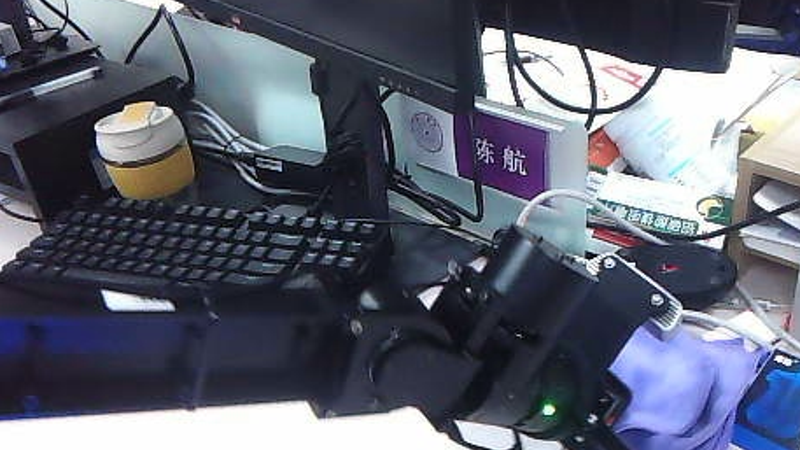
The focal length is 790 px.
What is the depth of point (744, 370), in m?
0.577
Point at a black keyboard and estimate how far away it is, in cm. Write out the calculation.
Position in the image: (118, 244)
Edges: (35, 239), (385, 260)
Apparent size = √((385 − 35)² + (260 − 239)²) = 351 px
Actual size ≈ 35.4 cm
Depth = focal length × actual size / apparent size = 790 × 35.4 / 351 = 79.7 cm
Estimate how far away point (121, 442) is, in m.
0.619
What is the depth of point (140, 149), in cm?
81.4
